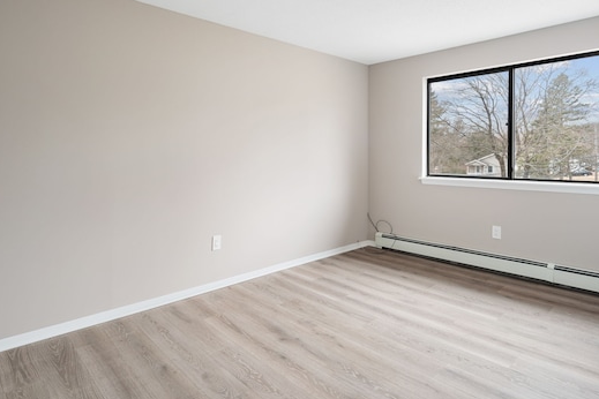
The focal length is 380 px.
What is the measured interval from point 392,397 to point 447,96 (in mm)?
3351

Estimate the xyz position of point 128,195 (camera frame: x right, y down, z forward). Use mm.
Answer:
(-1251, -31, 2771)

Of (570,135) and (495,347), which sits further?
(570,135)

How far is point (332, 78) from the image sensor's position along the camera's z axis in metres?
4.28

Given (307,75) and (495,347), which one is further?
(307,75)

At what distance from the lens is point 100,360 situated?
7.20ft

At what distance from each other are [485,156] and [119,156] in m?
3.44

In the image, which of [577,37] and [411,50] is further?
[411,50]

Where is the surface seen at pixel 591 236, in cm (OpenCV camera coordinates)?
(245, 31, 319)

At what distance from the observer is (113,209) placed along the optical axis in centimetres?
271

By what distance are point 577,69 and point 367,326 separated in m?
2.88

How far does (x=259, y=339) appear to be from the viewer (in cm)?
244

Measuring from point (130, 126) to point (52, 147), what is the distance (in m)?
0.52

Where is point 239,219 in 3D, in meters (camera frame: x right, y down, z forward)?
(-0.55, 0.18, 3.48)

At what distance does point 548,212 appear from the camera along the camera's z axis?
11.2 feet

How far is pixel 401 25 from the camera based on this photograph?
3.25 m

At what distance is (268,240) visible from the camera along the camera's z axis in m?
3.76

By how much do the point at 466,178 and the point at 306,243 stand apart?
1.86 meters

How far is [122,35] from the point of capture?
106 inches

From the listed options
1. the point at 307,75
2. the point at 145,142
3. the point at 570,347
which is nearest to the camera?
the point at 570,347

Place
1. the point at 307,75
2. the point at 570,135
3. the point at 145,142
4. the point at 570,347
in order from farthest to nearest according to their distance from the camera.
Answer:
the point at 307,75, the point at 570,135, the point at 145,142, the point at 570,347

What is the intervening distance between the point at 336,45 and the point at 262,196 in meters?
1.73

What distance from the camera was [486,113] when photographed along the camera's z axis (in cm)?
390
